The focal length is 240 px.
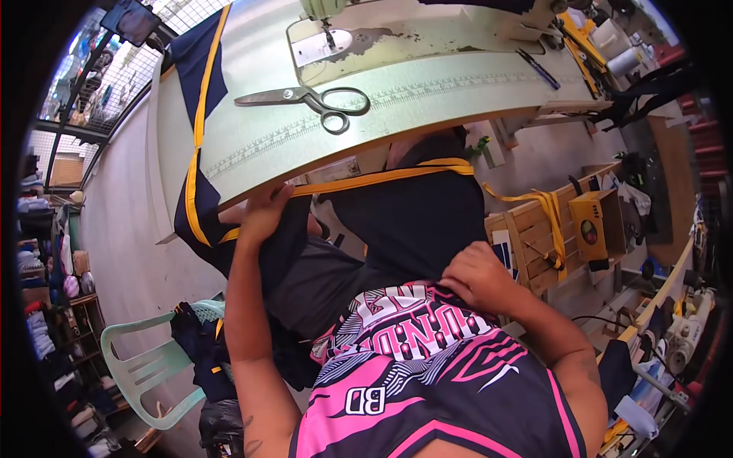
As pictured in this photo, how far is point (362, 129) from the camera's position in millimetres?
288

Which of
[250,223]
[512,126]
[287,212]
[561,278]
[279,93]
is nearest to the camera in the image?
[279,93]

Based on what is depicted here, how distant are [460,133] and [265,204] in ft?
1.301

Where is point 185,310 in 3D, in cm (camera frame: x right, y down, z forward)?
(-67.4, 26.8, 58.4)

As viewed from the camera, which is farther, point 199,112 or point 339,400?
point 199,112

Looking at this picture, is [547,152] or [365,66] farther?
[547,152]

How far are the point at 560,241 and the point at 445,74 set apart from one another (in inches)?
24.03

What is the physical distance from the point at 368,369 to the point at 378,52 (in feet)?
1.441

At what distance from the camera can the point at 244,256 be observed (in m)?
0.332

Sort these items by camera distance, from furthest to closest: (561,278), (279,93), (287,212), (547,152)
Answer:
(547,152)
(561,278)
(287,212)
(279,93)

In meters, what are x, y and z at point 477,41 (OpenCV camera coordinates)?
(0.173, -0.333, 0.271)

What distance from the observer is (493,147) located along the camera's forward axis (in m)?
0.822

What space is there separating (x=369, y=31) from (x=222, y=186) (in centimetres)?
34.1

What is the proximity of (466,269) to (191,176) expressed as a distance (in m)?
0.452

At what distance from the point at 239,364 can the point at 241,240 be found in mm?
203

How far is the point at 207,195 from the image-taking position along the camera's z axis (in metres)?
0.295

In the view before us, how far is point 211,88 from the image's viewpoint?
280 mm

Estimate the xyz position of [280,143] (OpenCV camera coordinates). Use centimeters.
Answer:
(-13.4, -12.7, 29.0)

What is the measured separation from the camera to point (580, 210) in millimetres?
515

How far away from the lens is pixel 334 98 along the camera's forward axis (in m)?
0.282

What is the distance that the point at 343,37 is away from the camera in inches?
10.85

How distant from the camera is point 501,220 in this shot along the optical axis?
23.33 inches

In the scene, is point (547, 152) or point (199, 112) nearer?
point (199, 112)
